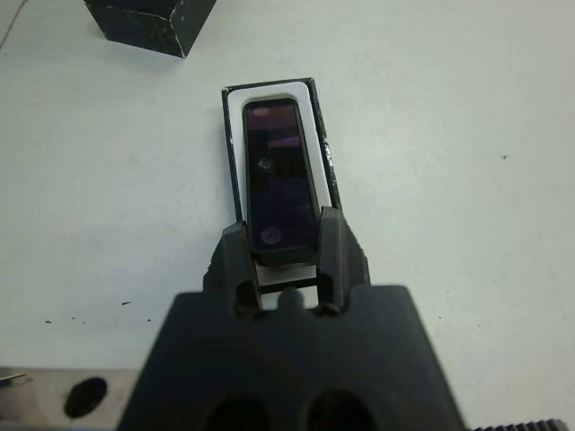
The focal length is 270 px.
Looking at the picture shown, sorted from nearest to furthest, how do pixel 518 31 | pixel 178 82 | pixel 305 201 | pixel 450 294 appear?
pixel 305 201
pixel 450 294
pixel 178 82
pixel 518 31

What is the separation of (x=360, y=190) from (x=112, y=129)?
142 millimetres

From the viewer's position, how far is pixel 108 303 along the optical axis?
0.126 metres

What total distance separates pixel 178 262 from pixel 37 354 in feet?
0.246

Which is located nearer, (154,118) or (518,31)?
(154,118)

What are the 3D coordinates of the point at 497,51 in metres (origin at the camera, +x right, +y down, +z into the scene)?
(0.138, -0.123, 0.179)

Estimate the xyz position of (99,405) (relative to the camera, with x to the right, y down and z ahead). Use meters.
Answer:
(-0.087, 0.077, 0.115)

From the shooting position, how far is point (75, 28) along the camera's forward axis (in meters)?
0.163

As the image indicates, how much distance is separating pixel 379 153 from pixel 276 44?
0.314 feet

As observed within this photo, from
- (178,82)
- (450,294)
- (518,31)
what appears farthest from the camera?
(518,31)

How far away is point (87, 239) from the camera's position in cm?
13.3

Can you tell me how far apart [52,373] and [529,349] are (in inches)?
9.03

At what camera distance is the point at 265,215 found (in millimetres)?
107

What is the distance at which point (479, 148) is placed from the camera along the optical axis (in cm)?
15.9

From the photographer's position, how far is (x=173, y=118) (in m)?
0.151

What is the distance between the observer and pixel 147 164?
0.471 feet

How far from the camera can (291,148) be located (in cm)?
11.9

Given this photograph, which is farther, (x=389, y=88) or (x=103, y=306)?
(x=389, y=88)

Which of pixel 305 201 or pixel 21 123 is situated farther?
pixel 21 123

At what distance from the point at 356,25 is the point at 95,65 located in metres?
0.165

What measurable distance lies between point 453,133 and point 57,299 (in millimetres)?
230

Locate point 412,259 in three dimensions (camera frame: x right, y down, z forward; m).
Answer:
(0.061, 0.015, 0.139)

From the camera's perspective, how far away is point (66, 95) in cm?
15.1
